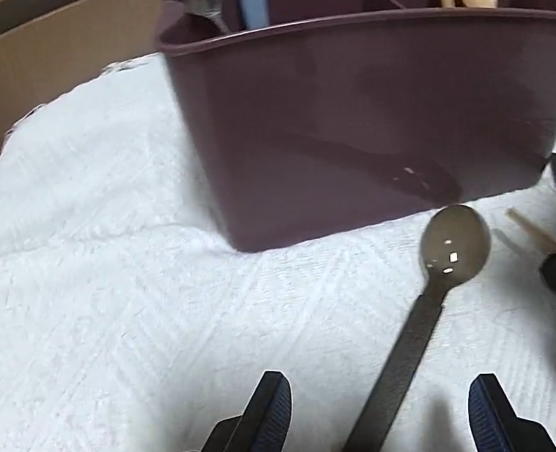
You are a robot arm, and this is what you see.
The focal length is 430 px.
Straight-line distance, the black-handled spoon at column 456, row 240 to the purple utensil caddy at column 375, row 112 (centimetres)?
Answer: 7.4 cm or so.
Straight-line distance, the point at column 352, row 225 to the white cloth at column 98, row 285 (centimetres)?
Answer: 12.6 cm or so.
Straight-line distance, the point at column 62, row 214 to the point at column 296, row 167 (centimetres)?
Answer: 15.7 cm or so.
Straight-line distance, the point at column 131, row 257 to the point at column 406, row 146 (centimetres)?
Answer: 13.9 cm or so.
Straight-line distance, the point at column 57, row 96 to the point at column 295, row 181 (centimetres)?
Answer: 28.4 cm or so.
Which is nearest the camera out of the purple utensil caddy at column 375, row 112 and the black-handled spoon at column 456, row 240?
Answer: That would be the purple utensil caddy.
